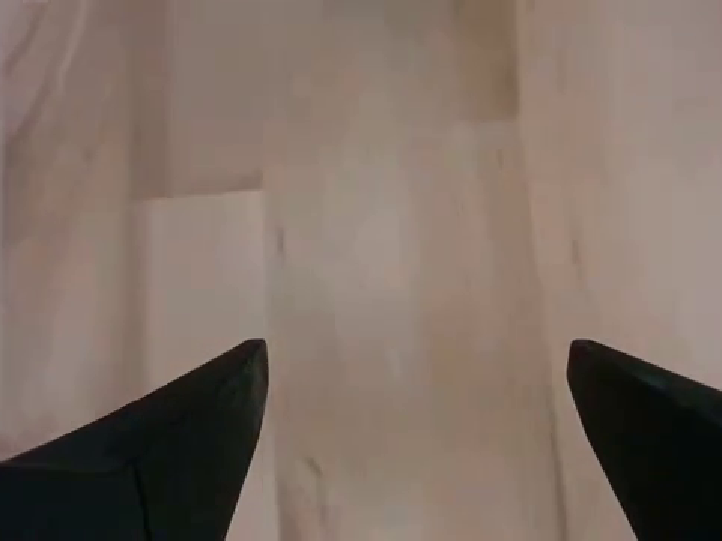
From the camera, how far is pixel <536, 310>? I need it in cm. Depth: 16.1cm.
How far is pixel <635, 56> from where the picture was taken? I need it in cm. Roughly 17.3cm from the viewpoint.
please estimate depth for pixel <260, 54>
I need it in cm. Close to 17.8cm.
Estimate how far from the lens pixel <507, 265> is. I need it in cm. 16.3cm, roughly.
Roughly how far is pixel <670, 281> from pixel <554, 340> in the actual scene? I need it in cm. Estimated: 4.5cm.
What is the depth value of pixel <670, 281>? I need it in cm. Close to 16.1cm.
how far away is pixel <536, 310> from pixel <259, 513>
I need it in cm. About 11.1cm, straight-line.
